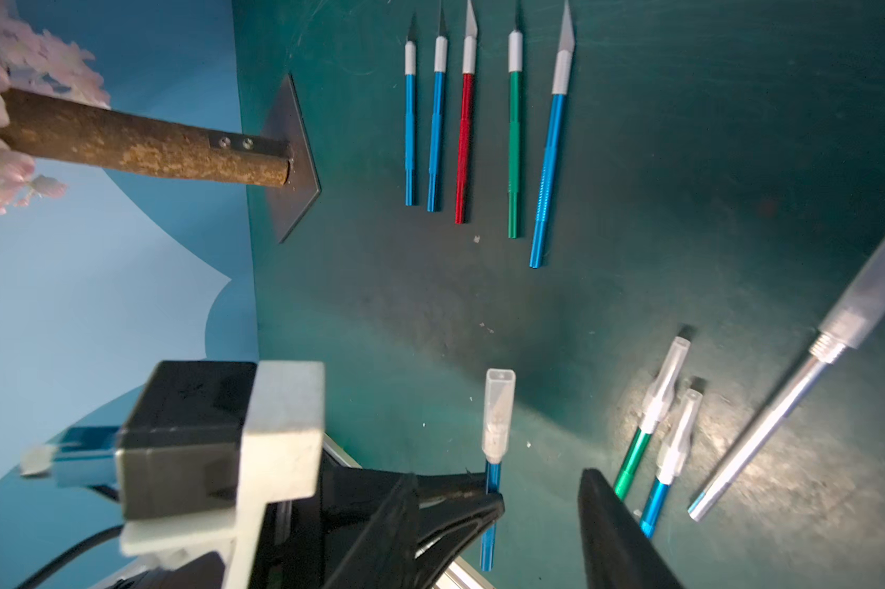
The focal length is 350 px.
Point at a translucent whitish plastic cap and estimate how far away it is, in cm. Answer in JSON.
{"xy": [500, 379], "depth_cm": 14.5}
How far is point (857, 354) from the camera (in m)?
0.14
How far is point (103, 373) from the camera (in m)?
0.50
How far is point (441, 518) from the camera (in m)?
0.16
